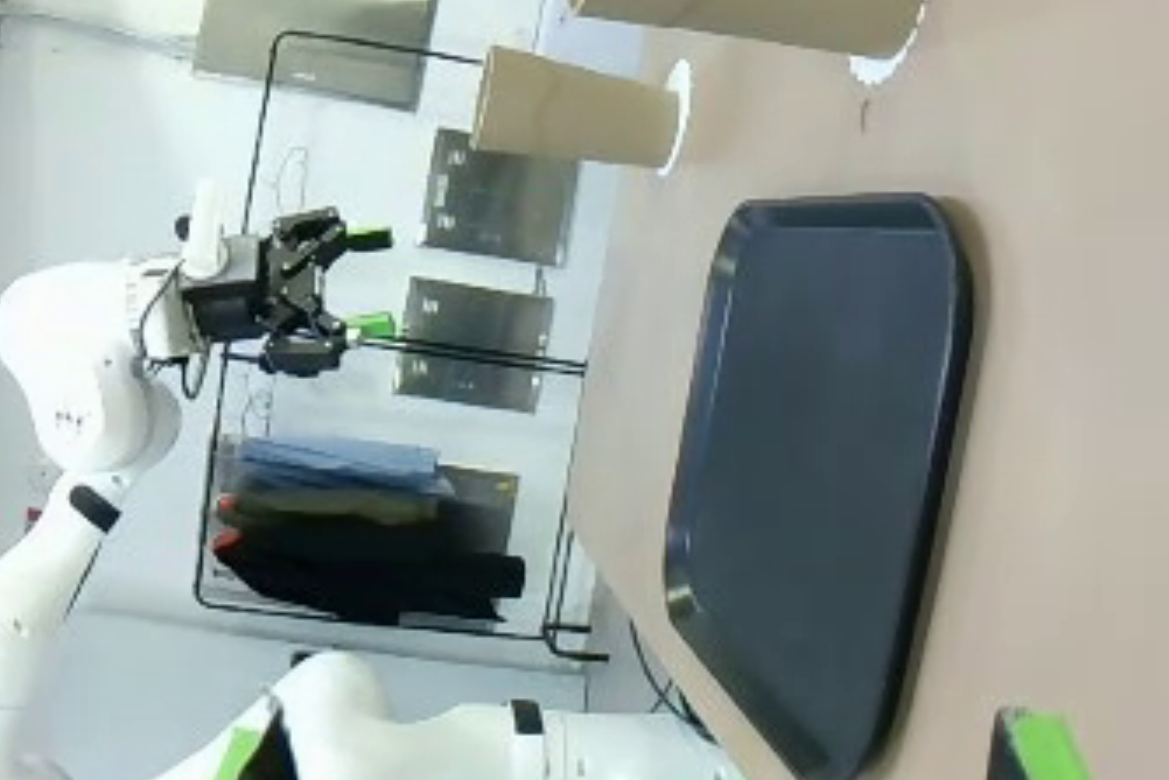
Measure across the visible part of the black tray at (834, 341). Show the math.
Actual size ~ 26.3 cm
Opposite edges: (766, 738), (860, 197)
Apparent size = sqrt((860 - 766)**2 + (738 - 197)**2) = 549 px
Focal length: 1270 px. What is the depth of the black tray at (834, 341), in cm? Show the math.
Depth = focal length * actual size / apparent size = 1270 * 26.3 / 549 = 60.8 cm
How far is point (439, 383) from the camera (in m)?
4.35
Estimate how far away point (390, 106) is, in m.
4.28
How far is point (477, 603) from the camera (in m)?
4.28
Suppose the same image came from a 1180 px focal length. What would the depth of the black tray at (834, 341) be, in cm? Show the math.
Depth = focal length * actual size / apparent size = 1180 * 26.3 / 549 = 56.5 cm
